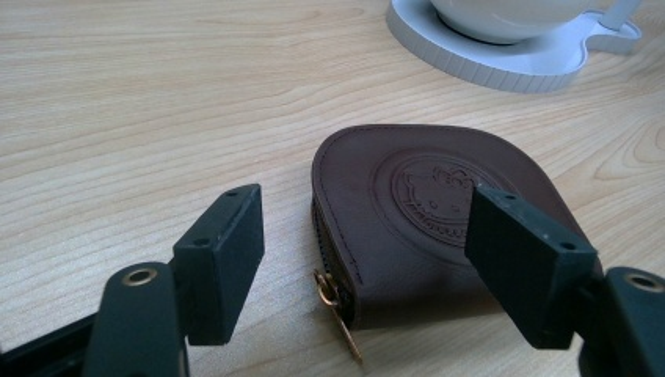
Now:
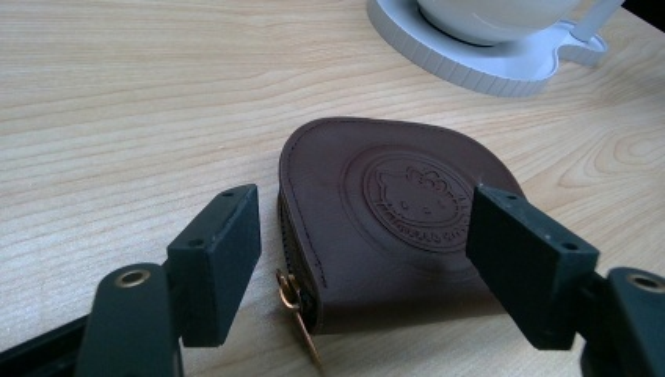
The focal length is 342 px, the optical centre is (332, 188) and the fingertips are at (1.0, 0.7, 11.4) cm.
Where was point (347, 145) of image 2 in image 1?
[375, 150]
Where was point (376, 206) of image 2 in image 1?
[406, 206]
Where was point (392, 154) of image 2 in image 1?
[419, 156]
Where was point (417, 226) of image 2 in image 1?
[447, 224]
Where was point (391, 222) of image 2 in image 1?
[421, 220]
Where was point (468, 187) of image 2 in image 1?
[496, 184]
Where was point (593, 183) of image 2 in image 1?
[633, 173]
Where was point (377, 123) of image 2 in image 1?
[402, 128]
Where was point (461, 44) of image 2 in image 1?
[483, 45]
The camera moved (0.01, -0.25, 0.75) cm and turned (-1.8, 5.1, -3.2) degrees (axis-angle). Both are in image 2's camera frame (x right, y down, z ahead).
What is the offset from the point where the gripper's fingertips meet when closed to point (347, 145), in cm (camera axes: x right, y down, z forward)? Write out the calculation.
In image 1: (375, 150)
Lens distortion: small
Without the rotation = (375, 150) rotated by (1.8, -5.1, 3.2) degrees = (347, 141)
Shift in y = 141 - 145 = -4 px, too small to triangulate
Estimated depth ≈ 14.1 cm
Right of the camera = (x - centre x) * depth / focal length = (347 - 332) * 14.1 / 342 = 0.6 cm
Down from the camera = (y - centre y) * depth / focal length = (145 - 188) * 14.1 / 342 = -1.8 cm
Offset = (right, down, depth) - fingertips = (0.6, -1.8, 14.1) - (1.0, 0.7, 11.4) = (-0.4, -2.5, 2.7) cm
Would closing now pinch that exact spot? no
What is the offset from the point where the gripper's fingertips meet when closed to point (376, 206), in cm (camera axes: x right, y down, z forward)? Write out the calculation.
In image 1: (406, 206)
Lens distortion: small
Without the rotation = (406, 206) rotated by (1.8, -5.1, 3.2) degrees = (374, 198)
Shift in y = 198 - 206 = -8 px, too small to triangulate
Estimated depth ≈ 12.4 cm
Right of the camera = (x - centre x) * depth / focal length = (376 - 332) * 12.4 / 342 = 1.6 cm
Down from the camera = (y - centre y) * depth / focal length = (206 - 188) * 12.4 / 342 = 0.7 cm
Offset = (right, down, depth) - fingertips = (1.6, 0.7, 12.4) - (1.0, 0.7, 11.4) = (0.6, 0.0, 1.0) cm
Would closing now pinch that exact spot? maybe
